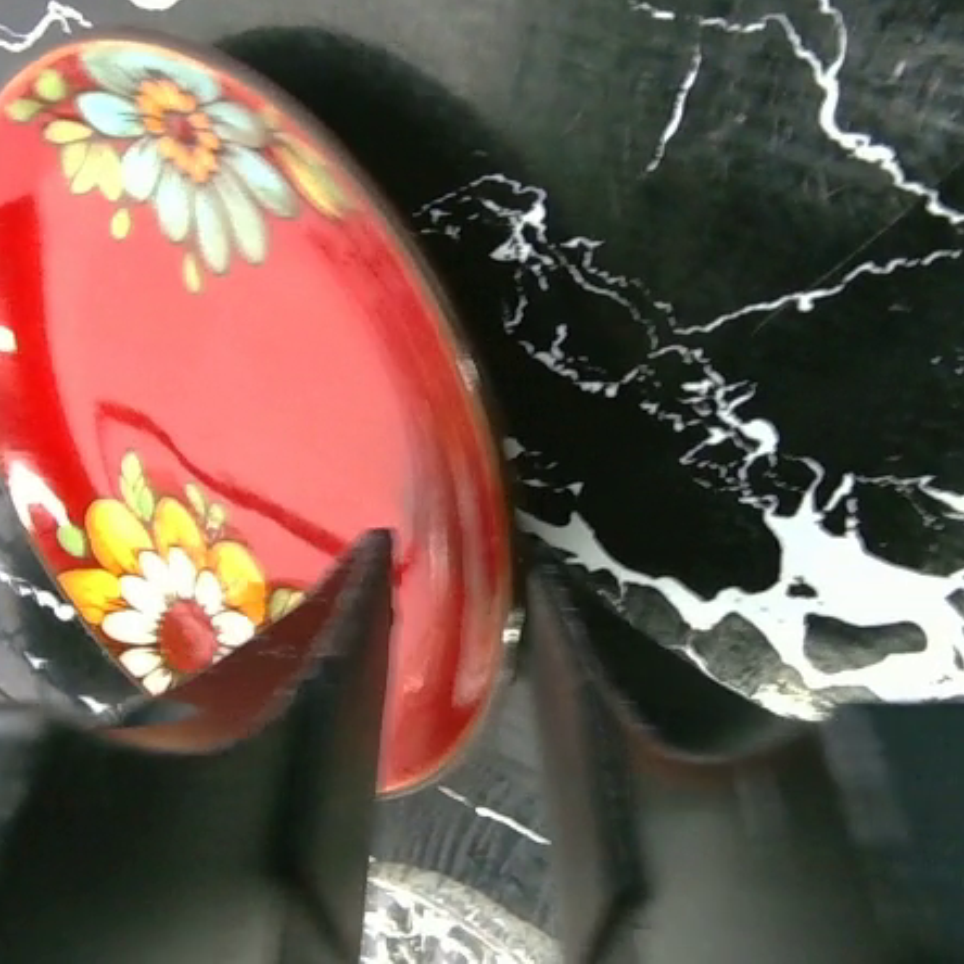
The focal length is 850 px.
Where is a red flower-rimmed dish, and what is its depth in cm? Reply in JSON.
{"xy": [222, 368], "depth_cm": 17.5}
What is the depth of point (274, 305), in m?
0.158
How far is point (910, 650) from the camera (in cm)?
12.0
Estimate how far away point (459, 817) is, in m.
0.195
